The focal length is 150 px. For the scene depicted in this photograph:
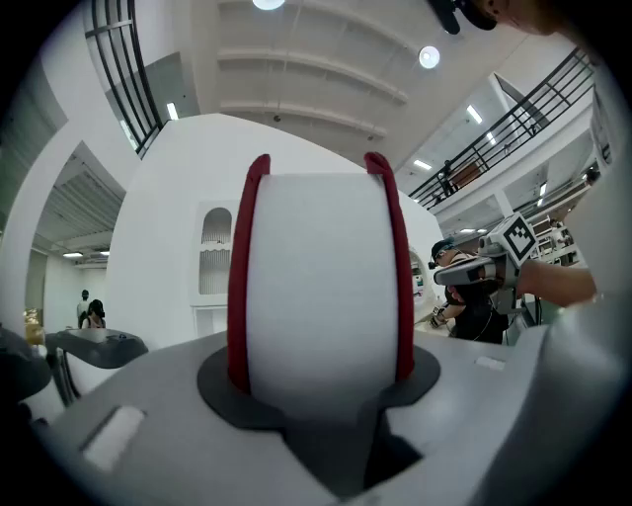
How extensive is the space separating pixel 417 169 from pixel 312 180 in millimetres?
5653

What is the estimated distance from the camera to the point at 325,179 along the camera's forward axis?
0.266ft

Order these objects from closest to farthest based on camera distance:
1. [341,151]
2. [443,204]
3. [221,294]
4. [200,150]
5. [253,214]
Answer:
[253,214]
[221,294]
[200,150]
[443,204]
[341,151]

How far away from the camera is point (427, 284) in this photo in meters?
1.413

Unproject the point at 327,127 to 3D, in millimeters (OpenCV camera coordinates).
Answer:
(256, -3247, 3276)

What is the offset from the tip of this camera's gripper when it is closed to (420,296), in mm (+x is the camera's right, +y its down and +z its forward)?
(1081, 438, 1256)

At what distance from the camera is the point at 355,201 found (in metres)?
0.078

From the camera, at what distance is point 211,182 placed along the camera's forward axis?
1.112m

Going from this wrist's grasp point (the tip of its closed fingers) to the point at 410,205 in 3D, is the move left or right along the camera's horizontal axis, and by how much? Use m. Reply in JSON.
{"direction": "right", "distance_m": 1.266}

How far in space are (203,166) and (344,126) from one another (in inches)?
144.59

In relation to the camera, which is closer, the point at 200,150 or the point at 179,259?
the point at 179,259

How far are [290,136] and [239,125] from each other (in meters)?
0.702

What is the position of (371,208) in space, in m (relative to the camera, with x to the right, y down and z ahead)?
(0.029, -0.023, 0.076)

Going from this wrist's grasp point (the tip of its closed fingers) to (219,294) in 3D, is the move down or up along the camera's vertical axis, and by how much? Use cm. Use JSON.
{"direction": "down", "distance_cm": 18.3}

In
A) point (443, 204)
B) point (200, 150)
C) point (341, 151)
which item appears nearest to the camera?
point (200, 150)

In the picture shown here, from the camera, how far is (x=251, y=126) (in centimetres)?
147.3

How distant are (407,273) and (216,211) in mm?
1057

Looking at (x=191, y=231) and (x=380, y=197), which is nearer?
(x=380, y=197)

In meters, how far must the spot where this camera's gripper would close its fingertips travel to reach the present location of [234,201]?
1.020

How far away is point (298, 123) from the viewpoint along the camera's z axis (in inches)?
123.19

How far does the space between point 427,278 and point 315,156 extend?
186.4 centimetres

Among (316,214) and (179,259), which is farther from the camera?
(179,259)

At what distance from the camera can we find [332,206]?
0.078 metres

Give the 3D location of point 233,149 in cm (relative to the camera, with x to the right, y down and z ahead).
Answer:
(-89.6, -108.0, 128.6)

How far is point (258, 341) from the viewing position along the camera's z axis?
0.062 meters

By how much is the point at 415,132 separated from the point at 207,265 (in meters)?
4.960

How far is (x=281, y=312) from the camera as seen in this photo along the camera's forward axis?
0.210 ft
